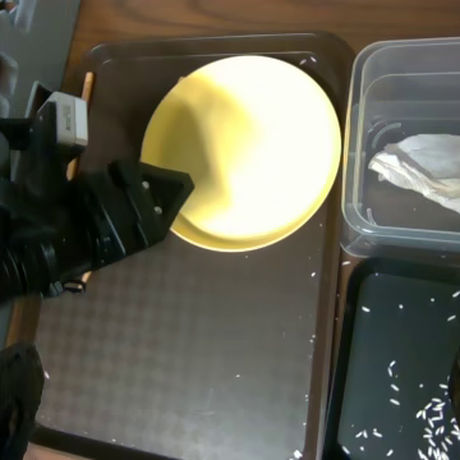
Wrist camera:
The approach-axis offset between the TCP and the black tray at (410, 336) is 8 inches.
To line the gripper up with the black tray at (410, 336), it needs to move 5 inches to the right.
